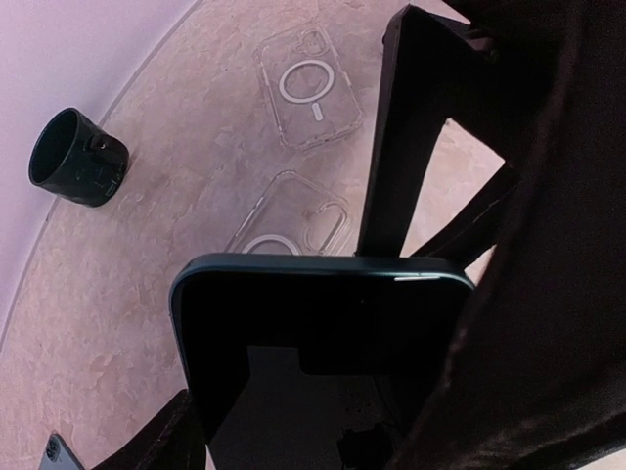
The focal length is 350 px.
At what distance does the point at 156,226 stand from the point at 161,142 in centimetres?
9.8

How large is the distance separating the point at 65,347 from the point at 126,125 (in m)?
0.273

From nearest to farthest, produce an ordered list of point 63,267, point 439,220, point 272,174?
point 439,220, point 272,174, point 63,267

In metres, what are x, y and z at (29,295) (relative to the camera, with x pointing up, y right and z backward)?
(-0.079, -0.376, -0.344)

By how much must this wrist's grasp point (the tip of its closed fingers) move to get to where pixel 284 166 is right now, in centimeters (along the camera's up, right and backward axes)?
(11.0, -2.7, -20.0)

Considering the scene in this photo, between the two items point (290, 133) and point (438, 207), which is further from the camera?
point (290, 133)

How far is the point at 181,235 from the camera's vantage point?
30.2 cm

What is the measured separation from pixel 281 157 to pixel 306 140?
1.05 inches

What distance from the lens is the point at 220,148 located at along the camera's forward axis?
0.317 metres

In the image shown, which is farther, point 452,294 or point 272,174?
point 272,174

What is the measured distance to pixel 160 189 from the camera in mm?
323

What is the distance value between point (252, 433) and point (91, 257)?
1.088 ft

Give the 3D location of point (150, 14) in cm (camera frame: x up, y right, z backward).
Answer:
(31.8, -23.6, -38.8)

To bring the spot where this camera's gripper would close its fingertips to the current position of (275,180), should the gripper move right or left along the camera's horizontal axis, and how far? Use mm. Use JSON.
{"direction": "left", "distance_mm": 34}

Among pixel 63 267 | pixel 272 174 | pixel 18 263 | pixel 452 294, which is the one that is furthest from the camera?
pixel 18 263

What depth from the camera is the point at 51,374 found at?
0.995ft

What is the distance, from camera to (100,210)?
13.44 inches

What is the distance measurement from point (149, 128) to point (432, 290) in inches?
15.01

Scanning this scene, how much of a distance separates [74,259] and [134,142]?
15.4 cm

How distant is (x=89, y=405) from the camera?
28.0cm

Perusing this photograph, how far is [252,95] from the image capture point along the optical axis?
0.327 meters

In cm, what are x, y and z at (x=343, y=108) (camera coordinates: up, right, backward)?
(11.4, 2.7, -29.5)

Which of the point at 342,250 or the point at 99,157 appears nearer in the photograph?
the point at 342,250

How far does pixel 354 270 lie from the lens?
0.068m

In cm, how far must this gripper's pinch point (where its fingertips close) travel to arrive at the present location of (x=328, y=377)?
2.3

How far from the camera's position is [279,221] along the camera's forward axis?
28.1cm

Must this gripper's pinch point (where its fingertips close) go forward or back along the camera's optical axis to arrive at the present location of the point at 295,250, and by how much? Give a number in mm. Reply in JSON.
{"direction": "forward", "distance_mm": 175}
